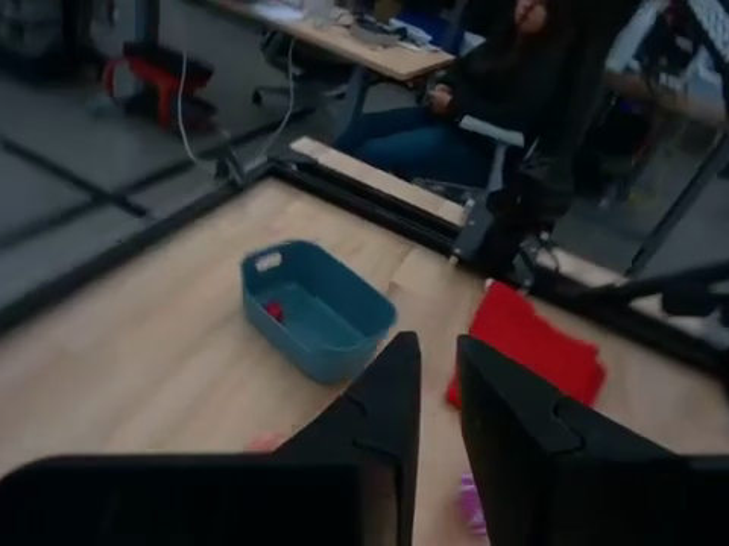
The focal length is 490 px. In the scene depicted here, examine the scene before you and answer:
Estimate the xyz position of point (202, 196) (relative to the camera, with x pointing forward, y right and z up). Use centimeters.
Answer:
(65.5, -21.0, 10.0)

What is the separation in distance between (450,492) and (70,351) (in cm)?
34.5

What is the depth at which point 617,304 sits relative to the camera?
717mm

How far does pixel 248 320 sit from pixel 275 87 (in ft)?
10.610

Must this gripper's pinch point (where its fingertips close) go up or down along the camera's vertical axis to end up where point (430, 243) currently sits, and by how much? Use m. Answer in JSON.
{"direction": "up", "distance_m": 0.064}

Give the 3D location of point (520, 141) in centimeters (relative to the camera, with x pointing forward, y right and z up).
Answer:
(173.6, 56.0, 47.1)

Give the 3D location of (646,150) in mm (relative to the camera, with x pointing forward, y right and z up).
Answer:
(2929, 1740, 755)

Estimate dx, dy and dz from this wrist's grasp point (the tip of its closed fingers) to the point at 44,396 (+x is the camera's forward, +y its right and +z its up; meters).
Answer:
(0.281, -0.262, -0.075)

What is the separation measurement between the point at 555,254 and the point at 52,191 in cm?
195.0

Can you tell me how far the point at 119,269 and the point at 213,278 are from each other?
0.304ft

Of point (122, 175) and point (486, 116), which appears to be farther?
point (122, 175)

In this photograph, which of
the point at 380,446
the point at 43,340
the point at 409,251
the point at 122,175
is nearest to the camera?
the point at 380,446

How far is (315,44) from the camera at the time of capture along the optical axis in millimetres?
1876

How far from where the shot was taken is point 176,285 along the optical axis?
52.6cm

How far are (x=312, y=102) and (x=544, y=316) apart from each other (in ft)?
9.165

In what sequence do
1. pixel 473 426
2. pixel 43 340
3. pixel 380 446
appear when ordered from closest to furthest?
pixel 380 446
pixel 473 426
pixel 43 340

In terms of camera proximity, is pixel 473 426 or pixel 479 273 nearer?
pixel 473 426

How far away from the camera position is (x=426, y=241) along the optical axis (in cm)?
73.4

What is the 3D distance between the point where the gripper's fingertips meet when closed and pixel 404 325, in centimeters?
47.2

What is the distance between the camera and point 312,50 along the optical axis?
2.802 m

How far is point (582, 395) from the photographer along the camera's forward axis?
541mm

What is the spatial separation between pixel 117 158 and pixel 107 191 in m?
0.303

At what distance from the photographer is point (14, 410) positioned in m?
0.374

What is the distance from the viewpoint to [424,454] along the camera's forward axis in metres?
0.440

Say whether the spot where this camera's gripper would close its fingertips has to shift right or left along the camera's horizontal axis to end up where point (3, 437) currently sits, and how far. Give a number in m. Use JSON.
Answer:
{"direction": "left", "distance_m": 0.270}

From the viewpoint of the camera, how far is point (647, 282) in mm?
634
